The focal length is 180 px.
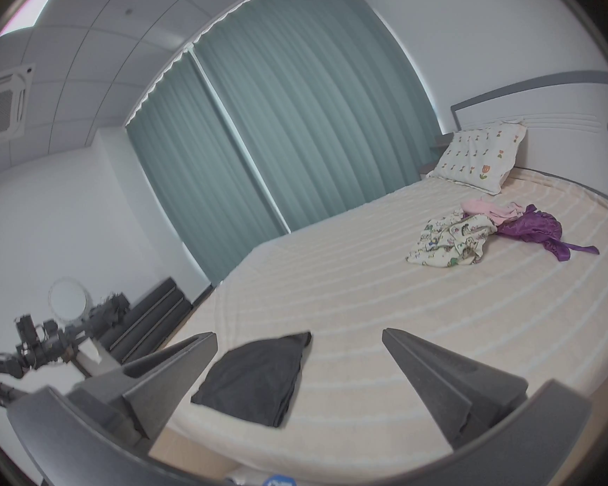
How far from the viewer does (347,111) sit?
1.373 metres

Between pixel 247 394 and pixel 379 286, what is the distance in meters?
0.468

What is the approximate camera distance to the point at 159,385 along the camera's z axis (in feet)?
0.140

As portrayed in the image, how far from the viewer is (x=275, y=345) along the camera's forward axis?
0.476 m

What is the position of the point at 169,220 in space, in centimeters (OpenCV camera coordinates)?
(-192.1, -32.7, 220.1)

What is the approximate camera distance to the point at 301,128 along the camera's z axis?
1.504 m

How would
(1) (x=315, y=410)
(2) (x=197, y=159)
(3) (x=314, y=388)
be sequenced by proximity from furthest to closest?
(2) (x=197, y=159)
(3) (x=314, y=388)
(1) (x=315, y=410)

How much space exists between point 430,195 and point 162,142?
2.832 meters

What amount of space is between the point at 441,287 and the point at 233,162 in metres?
1.966

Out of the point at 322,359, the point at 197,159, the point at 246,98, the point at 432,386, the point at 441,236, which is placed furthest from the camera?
the point at 197,159

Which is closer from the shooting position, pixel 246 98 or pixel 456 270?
pixel 456 270

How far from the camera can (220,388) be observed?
0.381 metres

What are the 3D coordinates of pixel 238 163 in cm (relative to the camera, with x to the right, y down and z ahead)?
(-67.9, -82.4, 173.1)

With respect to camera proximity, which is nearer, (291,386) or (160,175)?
(291,386)

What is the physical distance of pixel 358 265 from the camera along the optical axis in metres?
0.692

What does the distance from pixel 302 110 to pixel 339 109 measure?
0.329 metres

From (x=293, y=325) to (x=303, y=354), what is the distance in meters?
0.126

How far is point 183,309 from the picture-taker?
2001 mm

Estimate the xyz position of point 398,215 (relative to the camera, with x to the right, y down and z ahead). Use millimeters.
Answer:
(508, -148, 911)

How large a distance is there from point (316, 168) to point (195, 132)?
1421 millimetres

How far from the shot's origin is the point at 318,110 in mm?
1408

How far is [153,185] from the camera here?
201.2 centimetres

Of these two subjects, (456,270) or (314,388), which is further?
(456,270)
